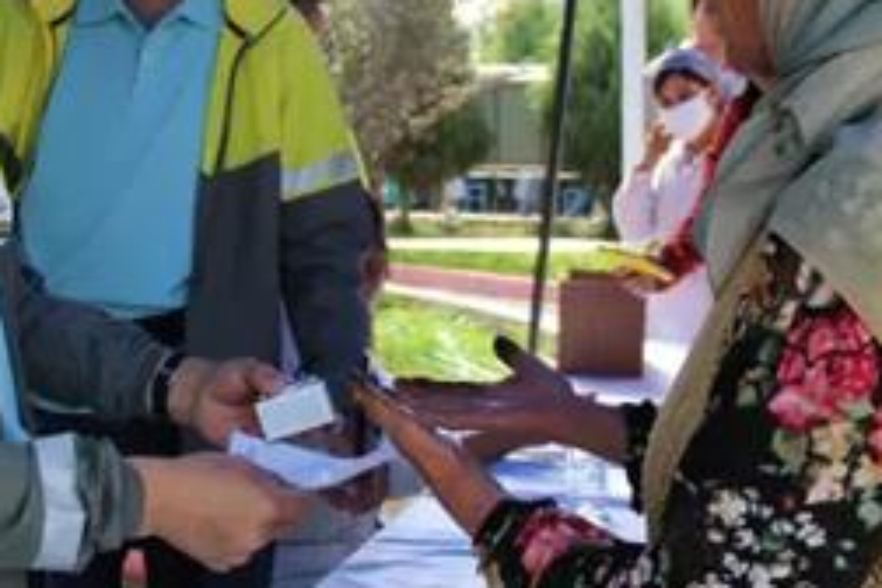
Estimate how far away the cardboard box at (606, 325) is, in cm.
362.9
